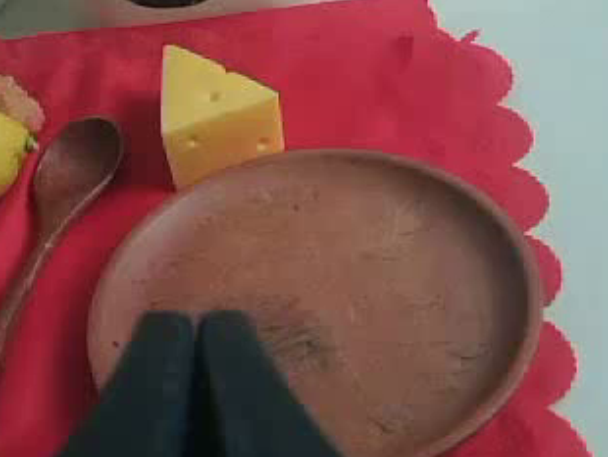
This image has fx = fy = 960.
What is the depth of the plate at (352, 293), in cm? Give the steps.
Actual size ~ 14.7 cm
Opposite edges: (134, 232), (525, 366)
Size in the image = sqrt((525 - 134)**2 + (366 - 232)**2) = 413 px
Depth = focal length * actual size / size in the image = 960 * 14.7 / 413 = 34.2 cm
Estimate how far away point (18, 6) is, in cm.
56.6
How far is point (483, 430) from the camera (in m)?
0.282
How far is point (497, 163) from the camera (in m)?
0.382
